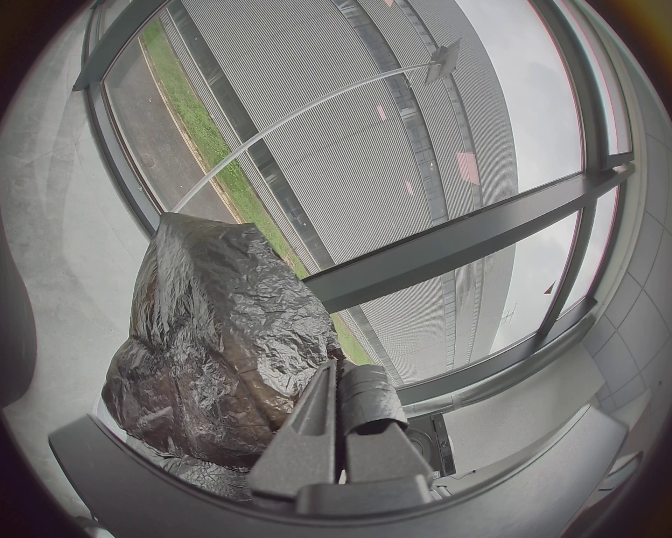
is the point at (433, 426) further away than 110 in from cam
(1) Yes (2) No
2
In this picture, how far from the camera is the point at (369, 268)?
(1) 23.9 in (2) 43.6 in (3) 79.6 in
1
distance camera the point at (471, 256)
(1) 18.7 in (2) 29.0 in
1
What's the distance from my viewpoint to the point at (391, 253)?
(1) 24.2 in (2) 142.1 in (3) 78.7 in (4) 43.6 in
1
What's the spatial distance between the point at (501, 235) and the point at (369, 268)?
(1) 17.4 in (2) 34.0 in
1
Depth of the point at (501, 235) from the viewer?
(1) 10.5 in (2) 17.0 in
2
